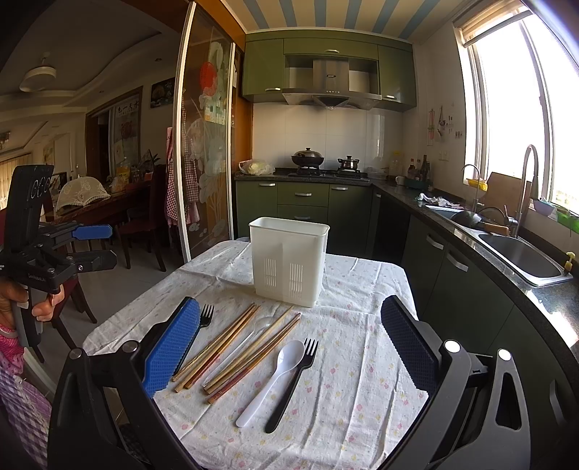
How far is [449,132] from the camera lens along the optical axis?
4.150 ft

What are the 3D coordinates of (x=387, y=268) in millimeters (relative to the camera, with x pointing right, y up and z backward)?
(279, -81, -576)

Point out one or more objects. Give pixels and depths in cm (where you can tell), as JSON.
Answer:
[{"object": "caddy", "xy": [288, 261], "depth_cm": 40.1}, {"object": "white spoon", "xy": [289, 357], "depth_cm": 30.8}, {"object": "clear spoon", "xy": [249, 336]}, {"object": "chopsticks", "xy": [244, 355], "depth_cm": 30.5}]

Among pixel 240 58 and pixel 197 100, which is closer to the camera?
pixel 197 100

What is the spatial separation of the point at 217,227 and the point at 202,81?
1162 millimetres

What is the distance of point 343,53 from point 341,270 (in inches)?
84.08

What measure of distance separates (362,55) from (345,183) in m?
1.345

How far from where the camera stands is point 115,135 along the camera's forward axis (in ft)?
8.517

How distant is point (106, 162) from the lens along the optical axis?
2.797m

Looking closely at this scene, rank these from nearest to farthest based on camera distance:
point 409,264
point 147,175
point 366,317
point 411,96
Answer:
point 366,317, point 409,264, point 411,96, point 147,175

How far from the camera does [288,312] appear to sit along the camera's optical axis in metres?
0.408

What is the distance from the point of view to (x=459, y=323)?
52.0 cm

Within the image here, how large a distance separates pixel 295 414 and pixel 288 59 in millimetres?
2548

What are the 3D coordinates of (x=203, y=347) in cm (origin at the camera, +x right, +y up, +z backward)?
(-13.8, -17.8, -31.7)

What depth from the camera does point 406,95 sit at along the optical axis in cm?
161.0

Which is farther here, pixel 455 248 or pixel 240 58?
pixel 240 58

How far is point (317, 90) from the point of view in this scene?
1673mm

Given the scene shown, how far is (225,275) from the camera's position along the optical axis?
53.4cm
